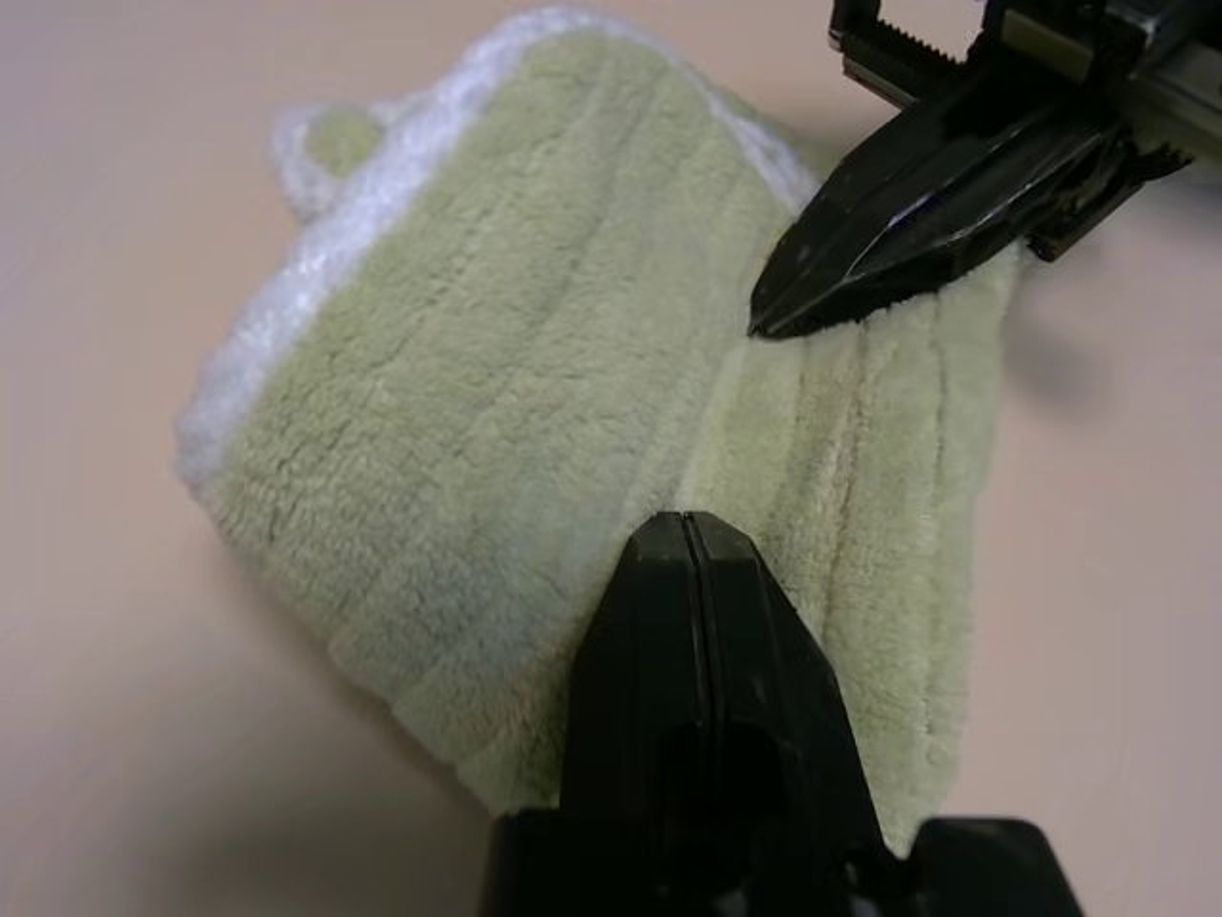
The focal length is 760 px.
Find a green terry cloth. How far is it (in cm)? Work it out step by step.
Pixel: (493, 362)
Opposite edges: (204, 371), (983, 464)
Size in the image = √((983 - 204)² + (464 - 371)²) = 785 px
True size ≈ 13.2 cm
Depth = focal length · true size / size in the image = 760 · 13.2 / 785 = 12.8 cm
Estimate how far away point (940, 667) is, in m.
0.118
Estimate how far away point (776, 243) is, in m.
0.166
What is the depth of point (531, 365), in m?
0.126
